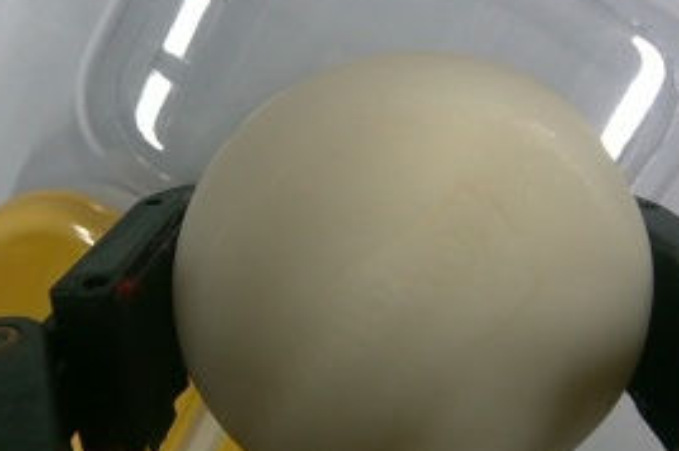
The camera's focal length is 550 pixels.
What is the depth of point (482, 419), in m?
0.074
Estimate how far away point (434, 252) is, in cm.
6.9
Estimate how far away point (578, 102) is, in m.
0.140
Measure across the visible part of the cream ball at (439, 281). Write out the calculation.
Actual size ≈ 6.6 cm
Opposite edges: (176, 281), (649, 281)
Size in the image = 649 - 176 = 473 px
